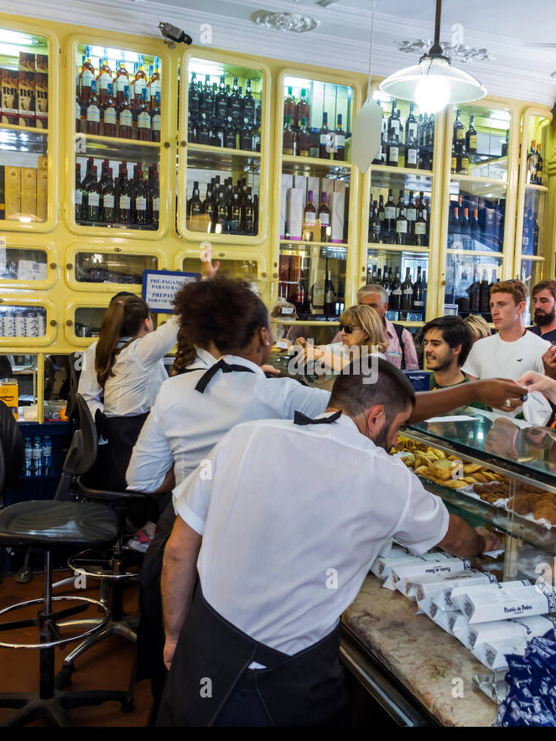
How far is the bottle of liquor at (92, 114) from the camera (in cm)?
439.8
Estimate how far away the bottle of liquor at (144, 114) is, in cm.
446.1
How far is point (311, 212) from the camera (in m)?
4.988
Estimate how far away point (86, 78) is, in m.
4.422
